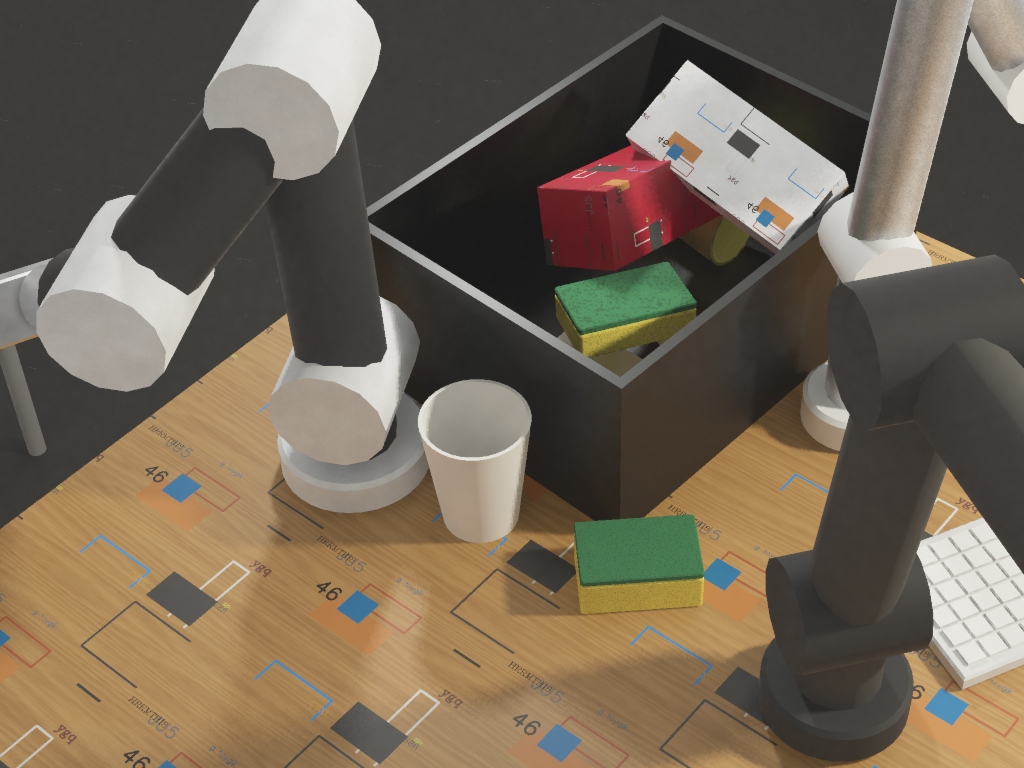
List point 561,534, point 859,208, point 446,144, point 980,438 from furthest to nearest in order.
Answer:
1. point 446,144
2. point 561,534
3. point 859,208
4. point 980,438

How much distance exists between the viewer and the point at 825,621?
1.245m

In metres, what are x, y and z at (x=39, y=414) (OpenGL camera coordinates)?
(-0.752, -0.049, -2.933)

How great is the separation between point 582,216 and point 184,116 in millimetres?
2117

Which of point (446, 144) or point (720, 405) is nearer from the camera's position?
point (720, 405)

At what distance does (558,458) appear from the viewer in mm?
1494

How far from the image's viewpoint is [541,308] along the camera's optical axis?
5.542 feet

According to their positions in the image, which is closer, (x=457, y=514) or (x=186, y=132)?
(x=186, y=132)

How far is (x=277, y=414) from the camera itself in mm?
1467

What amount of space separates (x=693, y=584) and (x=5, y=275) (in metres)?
0.586

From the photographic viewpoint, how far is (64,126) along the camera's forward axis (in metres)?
3.483

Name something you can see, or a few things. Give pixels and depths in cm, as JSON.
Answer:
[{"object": "cup", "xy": [476, 432], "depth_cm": 149.9}]

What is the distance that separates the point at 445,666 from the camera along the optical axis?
140.7 cm

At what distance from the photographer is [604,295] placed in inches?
58.89

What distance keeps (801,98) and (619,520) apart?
444 mm

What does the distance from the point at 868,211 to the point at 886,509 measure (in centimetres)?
34.1

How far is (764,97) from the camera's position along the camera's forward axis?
167.5 centimetres

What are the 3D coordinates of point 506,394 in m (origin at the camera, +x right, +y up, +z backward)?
(-0.004, -0.008, -1.464)
